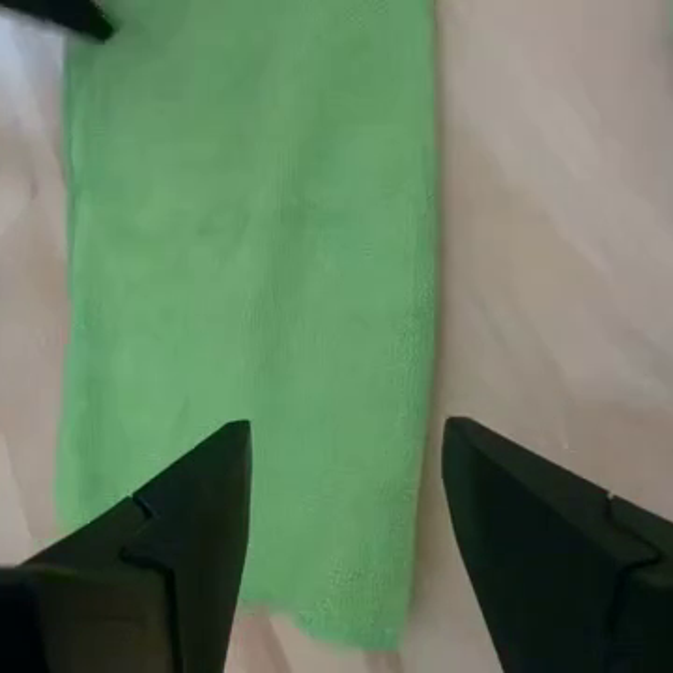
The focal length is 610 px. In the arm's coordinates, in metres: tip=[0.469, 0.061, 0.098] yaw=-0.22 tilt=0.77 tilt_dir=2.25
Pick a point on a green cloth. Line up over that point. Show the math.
Green cloth: pixel (249, 105)
Spot straight below the gripper: (513, 422)
Offset right in the image: about -0.104 m
Offset up in the image: about 0.131 m
Image right, in the arm's axes = (cos(yaw), sin(yaw)) = (cos(-0.22), sin(-0.22)) = (0.976, -0.218)
Image up, in the arm's axes = (-sin(yaw), cos(yaw)) = (0.218, 0.976)
Move = offset right * image right + offset up * image up = -0.104 * (0.976, -0.218) + 0.131 * (0.218, 0.976) = (-0.073, 0.151) m
New position = tip + move = (0.469, 0.061) + (-0.073, 0.151) = (0.396, 0.212) m
Distance to move = sqrt((-0.073)^2 + 0.151^2) = 0.168 m
Lined up before the move (within 0.02 m)? 0.168 >= 0.02, so no
